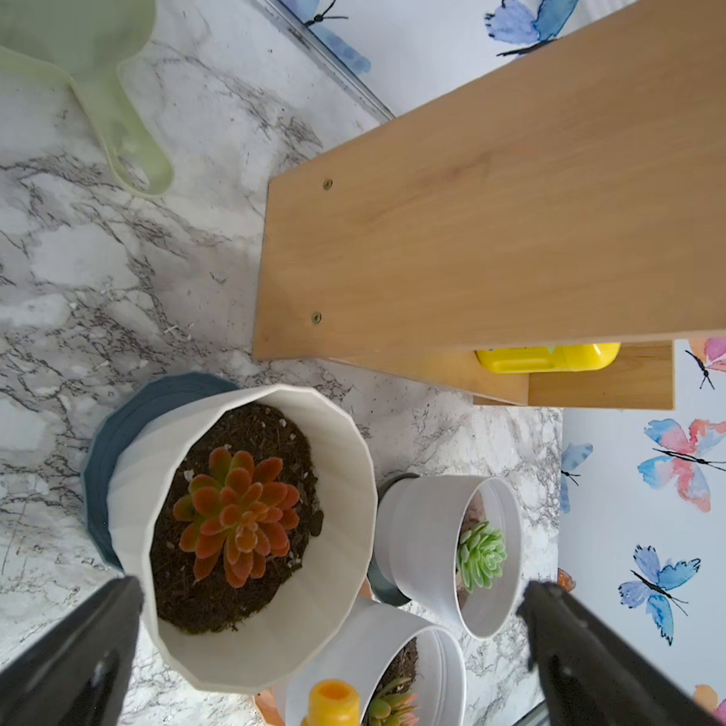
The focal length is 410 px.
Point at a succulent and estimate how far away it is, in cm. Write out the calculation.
Position in the image: (238, 505)
Opposite edges: (174, 505), (287, 529)
Size in the image = sqrt((287 - 174)**2 + (529 - 505)**2) = 116 px
Physical size ~ 6.0 cm
Distance = focal length * physical size / size in the image = 410 * 6.0 / 116 = 21.2 cm
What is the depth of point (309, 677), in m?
0.29
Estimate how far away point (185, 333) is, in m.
0.30
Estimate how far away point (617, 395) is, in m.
0.46
